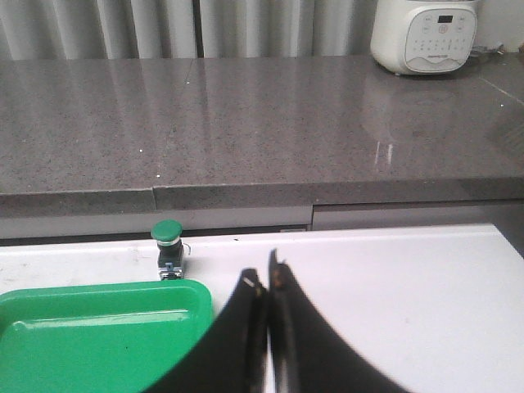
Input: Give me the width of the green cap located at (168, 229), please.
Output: Maybe 0.038 meters.
